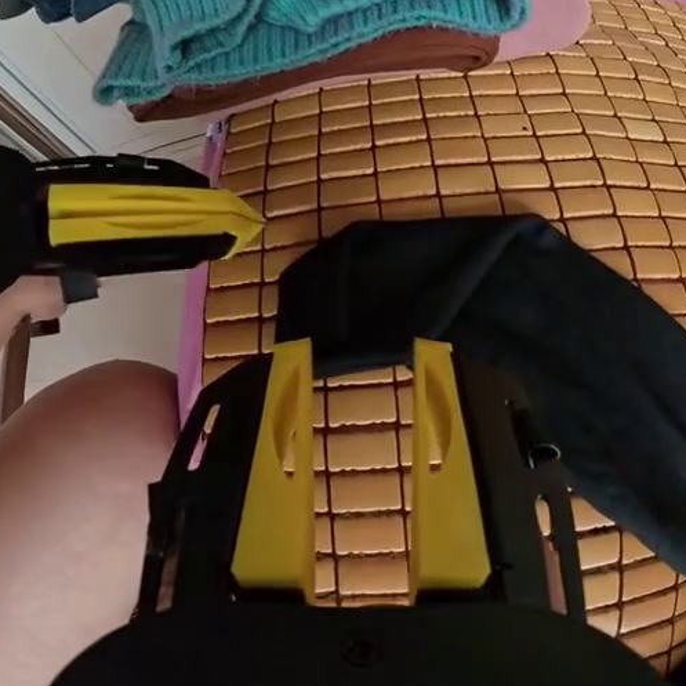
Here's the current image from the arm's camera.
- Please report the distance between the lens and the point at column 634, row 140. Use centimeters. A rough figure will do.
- Roughly 27 centimeters from the viewpoint.
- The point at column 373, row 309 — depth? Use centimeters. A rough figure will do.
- It's about 27 centimeters away.
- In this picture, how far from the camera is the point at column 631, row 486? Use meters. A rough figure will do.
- Around 0.20 meters.
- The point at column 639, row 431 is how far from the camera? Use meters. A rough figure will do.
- Looks like 0.21 meters.
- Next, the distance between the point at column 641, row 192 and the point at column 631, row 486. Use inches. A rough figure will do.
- I'd say 10 inches.
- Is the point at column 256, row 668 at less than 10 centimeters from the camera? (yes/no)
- yes
